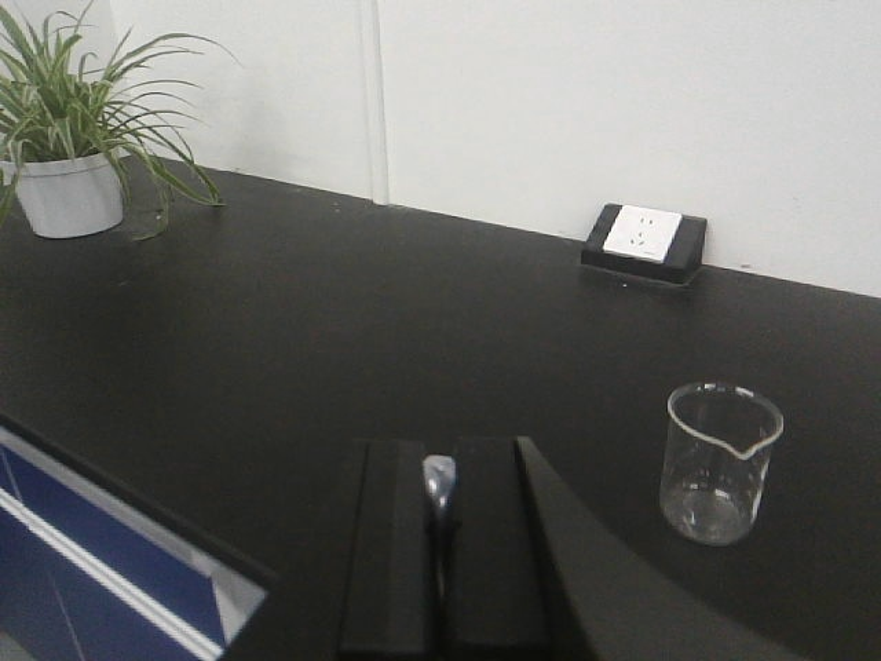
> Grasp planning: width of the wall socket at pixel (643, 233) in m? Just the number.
0.083
